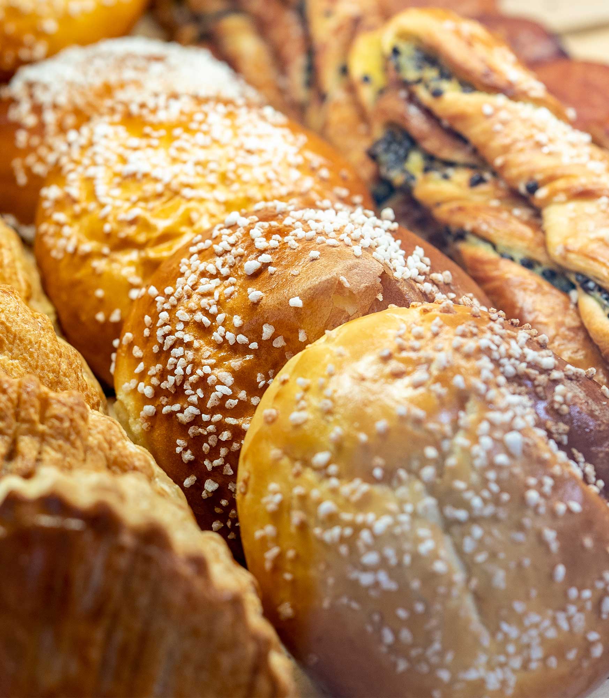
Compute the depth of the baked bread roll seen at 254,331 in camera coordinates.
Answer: 25.1 cm
